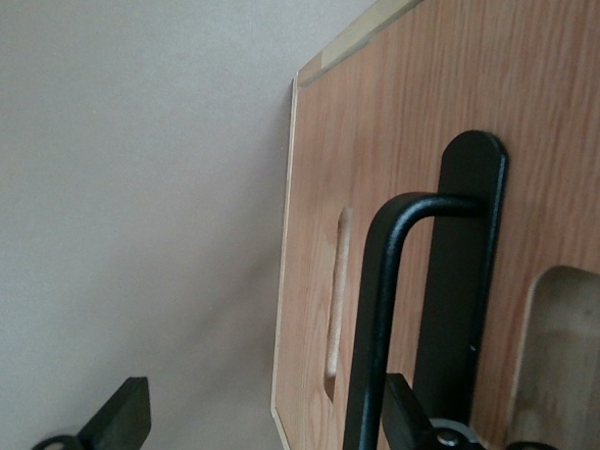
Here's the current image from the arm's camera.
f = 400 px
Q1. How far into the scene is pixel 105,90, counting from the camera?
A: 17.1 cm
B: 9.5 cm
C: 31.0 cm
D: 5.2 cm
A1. C

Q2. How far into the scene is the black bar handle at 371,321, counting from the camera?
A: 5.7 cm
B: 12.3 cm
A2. B

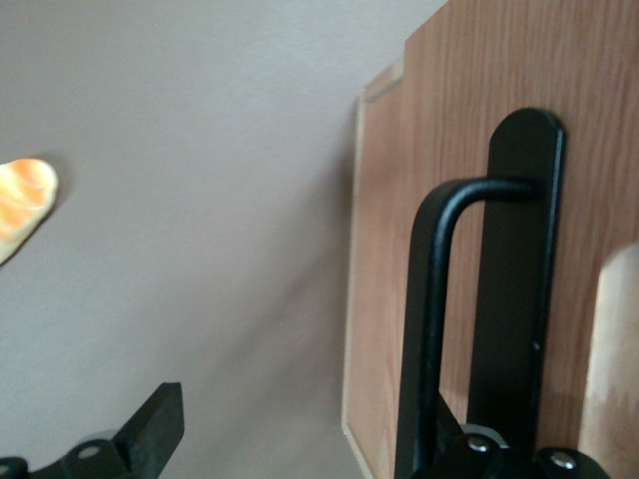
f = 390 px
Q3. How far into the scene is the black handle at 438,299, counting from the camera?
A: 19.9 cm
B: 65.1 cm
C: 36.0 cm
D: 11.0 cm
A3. D

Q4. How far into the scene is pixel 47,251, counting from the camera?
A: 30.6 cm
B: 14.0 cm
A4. A

